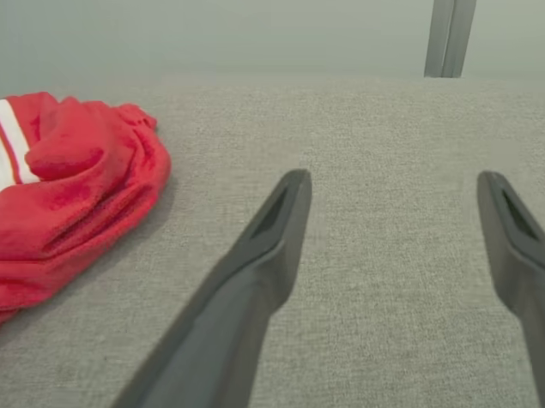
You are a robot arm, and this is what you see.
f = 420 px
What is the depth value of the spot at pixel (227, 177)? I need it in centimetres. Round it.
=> 30
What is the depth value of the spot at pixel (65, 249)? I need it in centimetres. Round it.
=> 24
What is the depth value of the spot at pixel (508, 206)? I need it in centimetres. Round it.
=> 8
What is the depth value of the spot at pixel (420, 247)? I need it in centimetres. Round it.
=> 24
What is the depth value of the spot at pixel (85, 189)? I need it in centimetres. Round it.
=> 24
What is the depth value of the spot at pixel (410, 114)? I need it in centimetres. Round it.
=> 35
